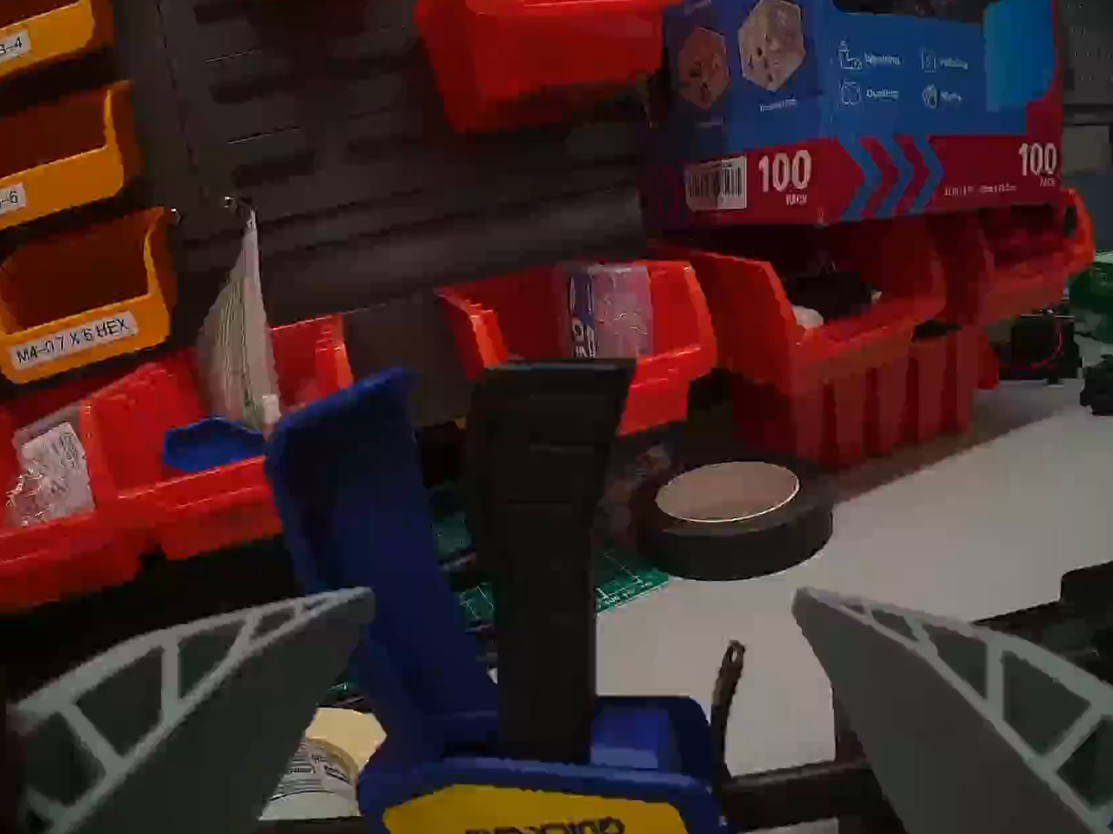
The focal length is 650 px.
what is distance of the black tape roll to the camera
Reply in plain English.

It's 32.6 centimeters away.

What's the depth of the tissue box at (864, 37) in this frame? Reply in plain English.

The tissue box at (864, 37) sits about 25.7 centimeters away.

Can I get the width of the black tape roll? Reply in plain English.

About 10.0 centimeters, judging by the image.

